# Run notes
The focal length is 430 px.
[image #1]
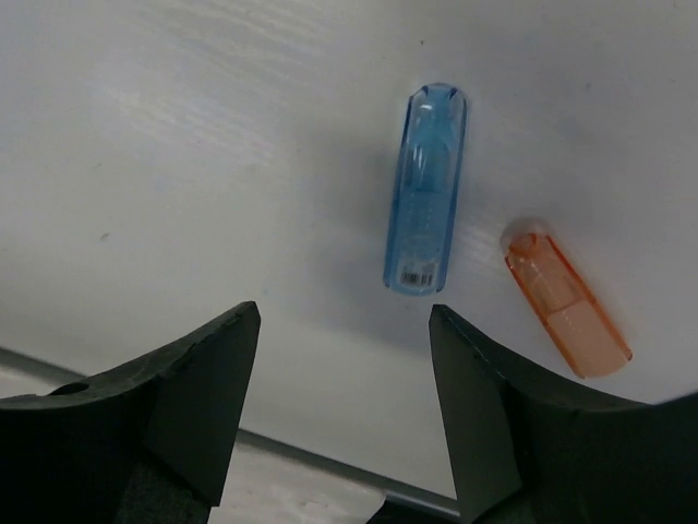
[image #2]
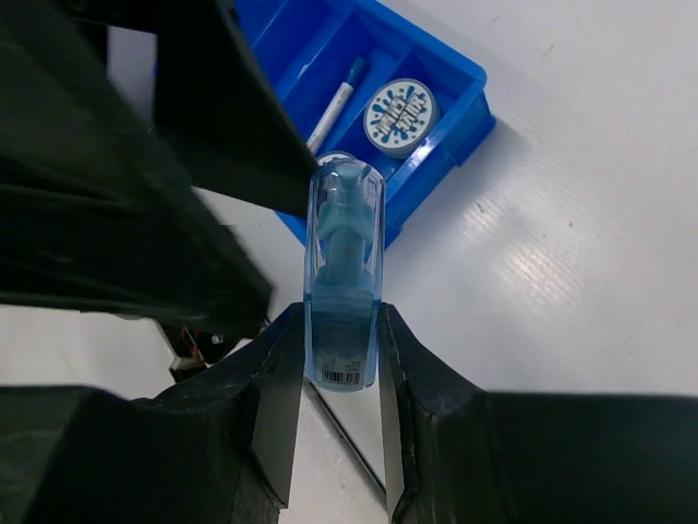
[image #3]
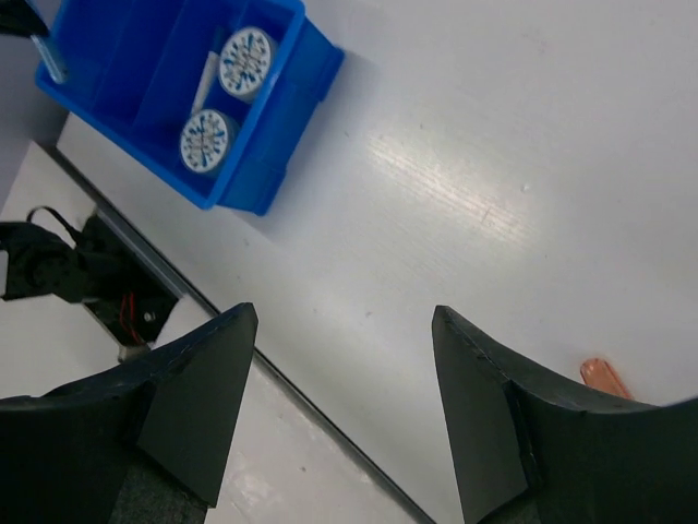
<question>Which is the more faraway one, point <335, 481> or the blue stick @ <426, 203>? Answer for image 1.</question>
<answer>Point <335, 481></answer>
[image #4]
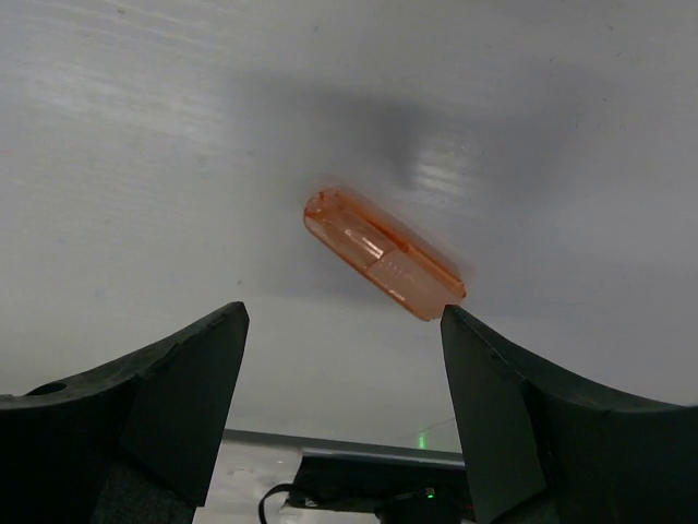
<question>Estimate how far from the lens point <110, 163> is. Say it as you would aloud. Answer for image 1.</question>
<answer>One hundred seventy-seven millimetres</answer>
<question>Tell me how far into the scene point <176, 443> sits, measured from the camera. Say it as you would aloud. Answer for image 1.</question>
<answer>Eighty-six millimetres</answer>
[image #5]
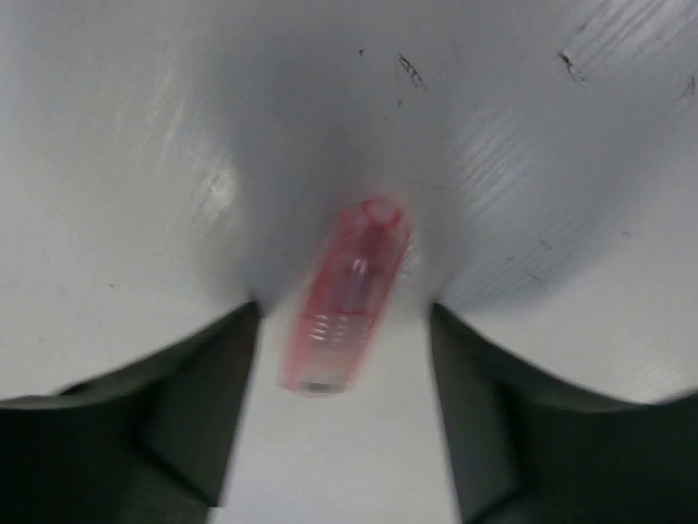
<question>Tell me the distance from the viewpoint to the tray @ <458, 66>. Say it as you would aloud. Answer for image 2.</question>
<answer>Three hundred twenty-nine millimetres</answer>
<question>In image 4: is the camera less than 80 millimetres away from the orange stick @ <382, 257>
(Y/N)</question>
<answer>N</answer>
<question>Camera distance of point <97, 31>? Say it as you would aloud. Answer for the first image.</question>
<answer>One hundred fifty millimetres</answer>
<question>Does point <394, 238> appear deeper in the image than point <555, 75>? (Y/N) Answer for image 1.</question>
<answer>Y</answer>
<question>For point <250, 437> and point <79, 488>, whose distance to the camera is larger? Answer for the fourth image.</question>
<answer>Point <250, 437></answer>
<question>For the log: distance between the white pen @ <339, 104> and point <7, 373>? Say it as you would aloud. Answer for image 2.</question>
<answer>Six hundred eighty-five millimetres</answer>
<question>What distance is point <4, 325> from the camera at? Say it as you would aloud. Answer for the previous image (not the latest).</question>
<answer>Two hundred twelve millimetres</answer>
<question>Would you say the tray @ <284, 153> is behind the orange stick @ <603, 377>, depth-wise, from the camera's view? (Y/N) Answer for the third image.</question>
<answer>Y</answer>
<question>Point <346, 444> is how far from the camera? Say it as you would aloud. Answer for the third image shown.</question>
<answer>Four hundred eight millimetres</answer>
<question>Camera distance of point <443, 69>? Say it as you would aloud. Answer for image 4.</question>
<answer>One hundred forty-one millimetres</answer>
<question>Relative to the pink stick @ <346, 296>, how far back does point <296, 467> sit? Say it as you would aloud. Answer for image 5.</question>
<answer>Eighty-four millimetres</answer>
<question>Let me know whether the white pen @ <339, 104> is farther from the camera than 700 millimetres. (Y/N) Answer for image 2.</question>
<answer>N</answer>
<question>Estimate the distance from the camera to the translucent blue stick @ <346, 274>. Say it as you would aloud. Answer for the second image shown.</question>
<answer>One hundred twenty-eight millimetres</answer>
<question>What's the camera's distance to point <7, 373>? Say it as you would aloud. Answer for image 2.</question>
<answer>Six hundred eighty millimetres</answer>
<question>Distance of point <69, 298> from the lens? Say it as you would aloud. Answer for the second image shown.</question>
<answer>Ninety millimetres</answer>
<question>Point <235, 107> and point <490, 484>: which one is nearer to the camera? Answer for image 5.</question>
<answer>Point <490, 484></answer>
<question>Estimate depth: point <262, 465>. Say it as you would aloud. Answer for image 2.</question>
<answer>Seventy-six millimetres</answer>
